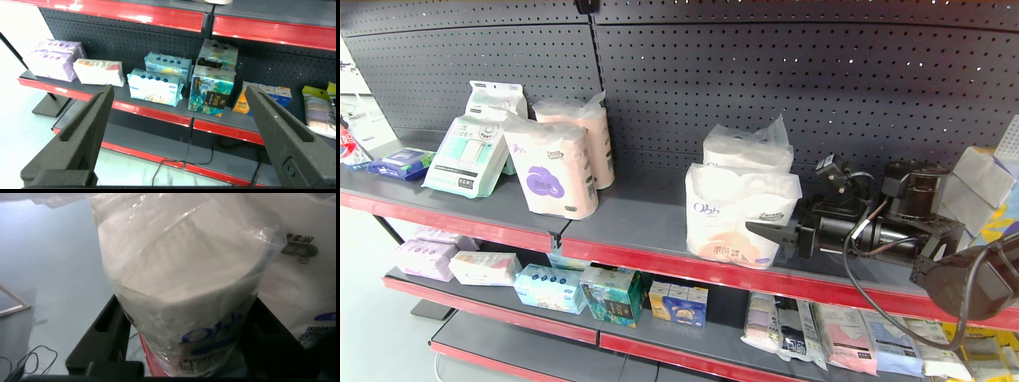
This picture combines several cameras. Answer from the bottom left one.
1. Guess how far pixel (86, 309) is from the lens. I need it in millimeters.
1278
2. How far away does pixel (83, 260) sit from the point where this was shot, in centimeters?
156.1
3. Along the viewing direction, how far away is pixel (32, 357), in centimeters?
108.3
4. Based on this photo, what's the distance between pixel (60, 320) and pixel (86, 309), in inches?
7.4
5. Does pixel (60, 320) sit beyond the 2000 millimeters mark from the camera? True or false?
False
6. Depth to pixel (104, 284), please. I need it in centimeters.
139.7
